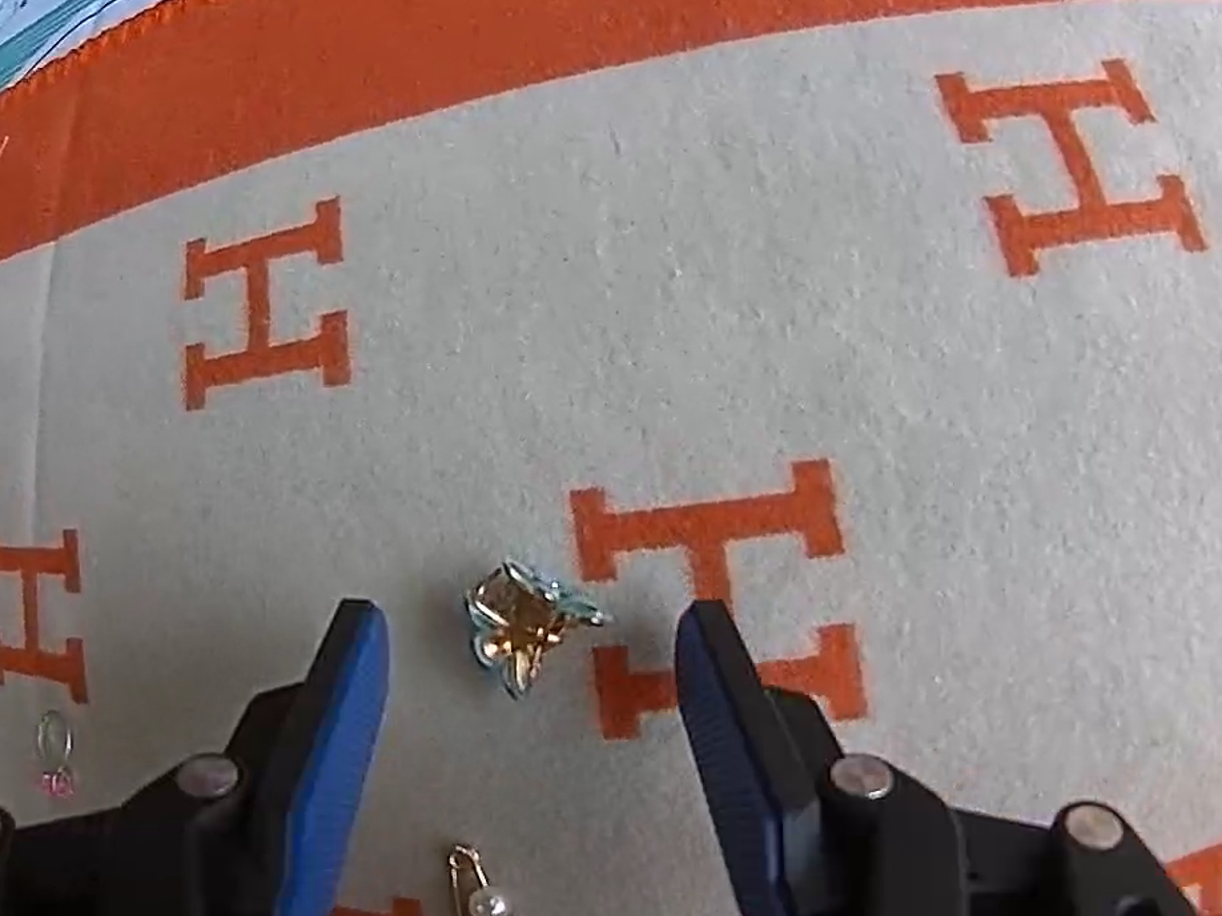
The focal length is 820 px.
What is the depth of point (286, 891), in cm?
6.5
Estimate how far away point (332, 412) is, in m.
0.165
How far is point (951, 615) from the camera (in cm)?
11.9
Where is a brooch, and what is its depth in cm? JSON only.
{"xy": [519, 625], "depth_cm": 13.5}
